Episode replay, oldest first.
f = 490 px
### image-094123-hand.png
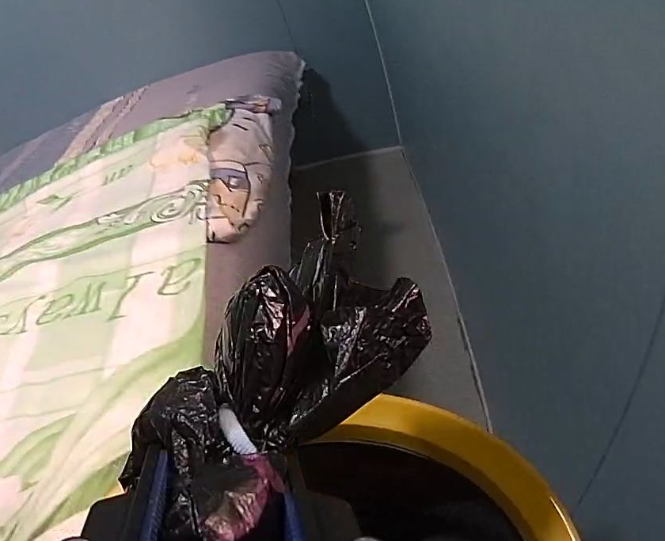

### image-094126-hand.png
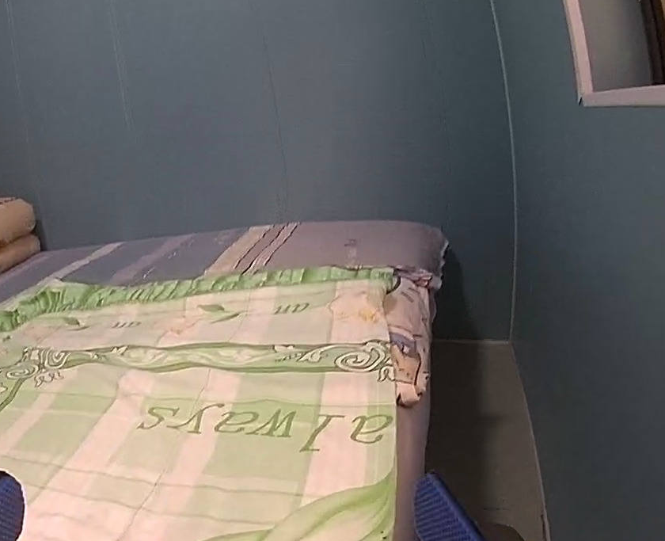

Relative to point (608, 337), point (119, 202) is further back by 1.212 metres.
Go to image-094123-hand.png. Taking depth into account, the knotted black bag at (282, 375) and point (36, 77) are 1.889 metres apart.
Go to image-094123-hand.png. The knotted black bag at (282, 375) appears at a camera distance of 0.117 metres.
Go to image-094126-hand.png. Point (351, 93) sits 1.647 metres from the camera.
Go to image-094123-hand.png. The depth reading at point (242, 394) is 0.118 metres.
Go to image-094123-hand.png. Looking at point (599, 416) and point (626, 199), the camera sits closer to point (626, 199).
